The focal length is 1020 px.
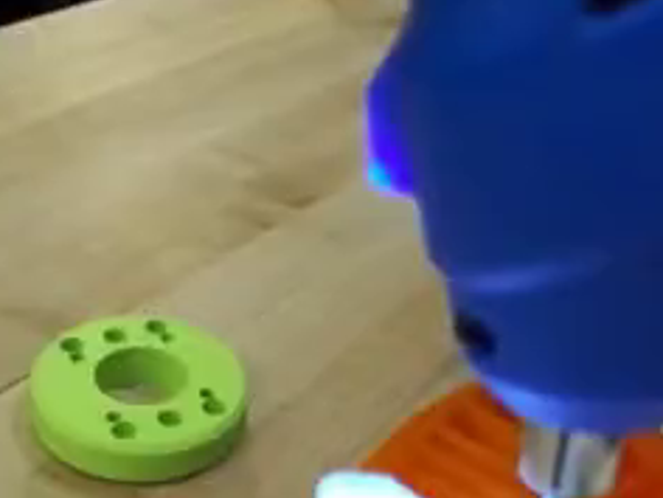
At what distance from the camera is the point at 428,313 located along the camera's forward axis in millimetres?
492

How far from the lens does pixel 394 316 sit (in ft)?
1.591

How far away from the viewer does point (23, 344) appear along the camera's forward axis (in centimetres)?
43.3

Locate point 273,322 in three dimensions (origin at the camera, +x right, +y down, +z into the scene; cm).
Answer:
(-2.7, 3.4, 46.8)

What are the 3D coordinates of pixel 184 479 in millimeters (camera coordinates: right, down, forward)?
(-56, 87, 378)

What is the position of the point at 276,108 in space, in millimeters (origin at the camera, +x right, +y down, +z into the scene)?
(-35, -88, 655)

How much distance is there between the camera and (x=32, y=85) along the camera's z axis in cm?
63.8

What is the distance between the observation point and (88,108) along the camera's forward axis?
2.042 ft

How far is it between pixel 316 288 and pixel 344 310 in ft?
0.070

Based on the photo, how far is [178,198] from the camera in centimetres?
55.1

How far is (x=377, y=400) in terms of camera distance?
43.2 cm

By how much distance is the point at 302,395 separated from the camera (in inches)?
16.88

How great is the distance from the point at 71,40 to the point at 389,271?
1.037ft

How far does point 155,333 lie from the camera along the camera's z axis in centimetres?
42.5
